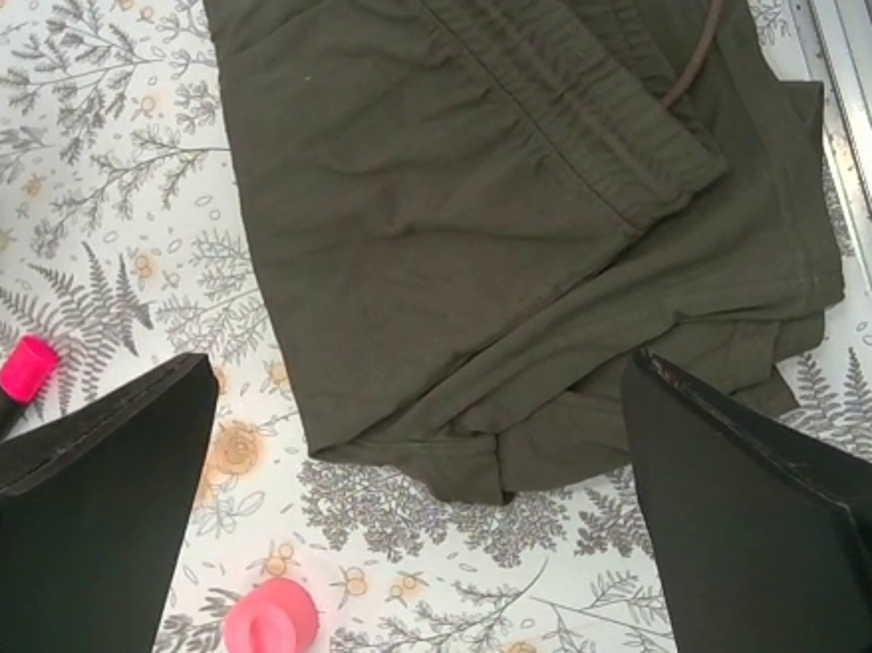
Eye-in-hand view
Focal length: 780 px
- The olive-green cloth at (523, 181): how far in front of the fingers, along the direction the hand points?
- ~17.9cm.
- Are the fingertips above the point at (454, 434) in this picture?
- Yes.
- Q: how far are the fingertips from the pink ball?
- ~30.4cm.
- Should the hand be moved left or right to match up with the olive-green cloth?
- Right.
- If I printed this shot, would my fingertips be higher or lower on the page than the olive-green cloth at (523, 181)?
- Lower.
